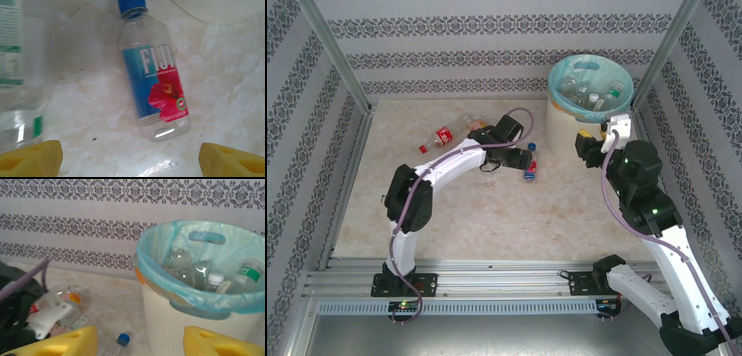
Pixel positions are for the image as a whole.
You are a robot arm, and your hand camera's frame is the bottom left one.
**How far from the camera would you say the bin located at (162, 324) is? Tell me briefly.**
Close to 33.5cm.

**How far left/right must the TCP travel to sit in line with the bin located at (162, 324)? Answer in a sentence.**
My estimate is 4.3cm right.

